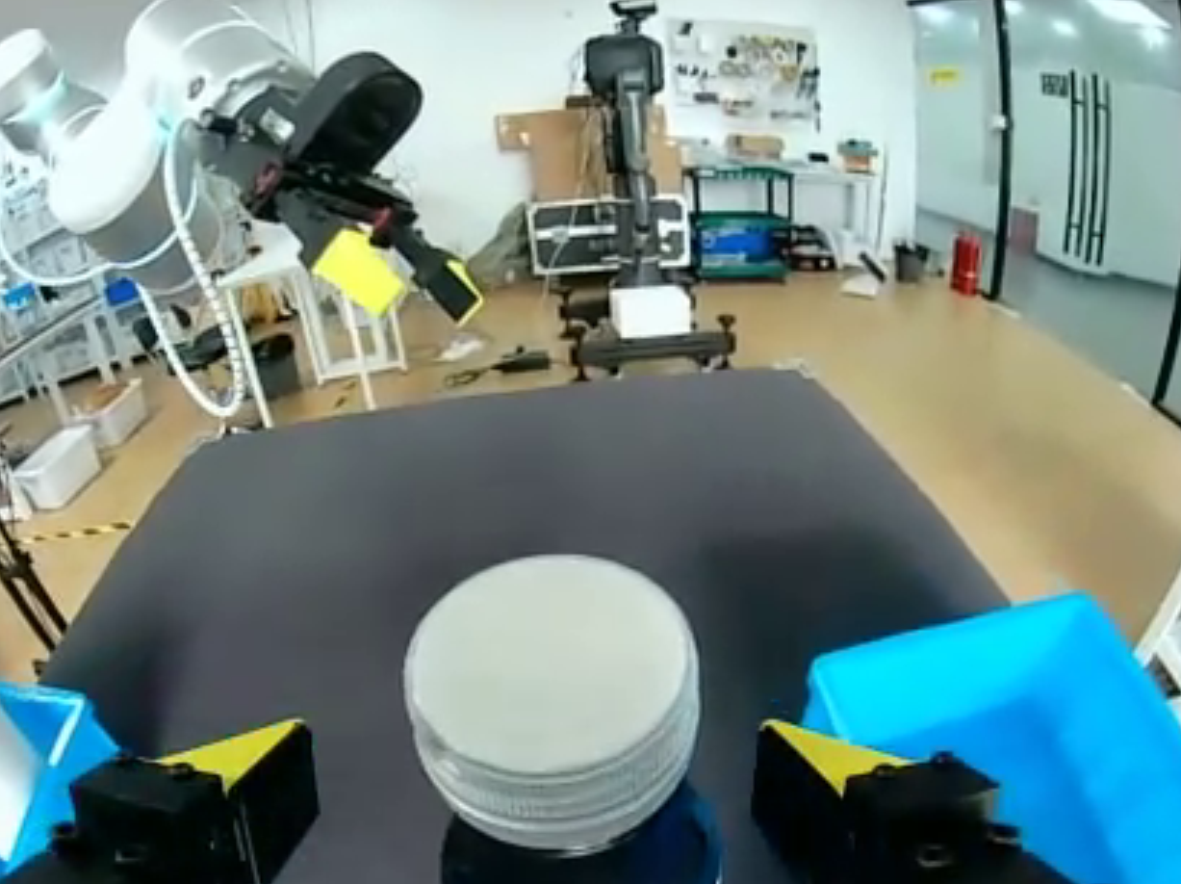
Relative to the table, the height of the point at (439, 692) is 19.4 centimeters.
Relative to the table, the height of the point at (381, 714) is 0.0 centimeters.
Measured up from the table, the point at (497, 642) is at 19.5 centimeters.
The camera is 25.5 centimeters above the table.
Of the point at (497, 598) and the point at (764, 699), the point at (497, 598) is higher.
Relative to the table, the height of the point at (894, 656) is 6.7 centimeters.
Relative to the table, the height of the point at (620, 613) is 19.5 centimeters.
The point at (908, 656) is 6.5 centimeters above the table.
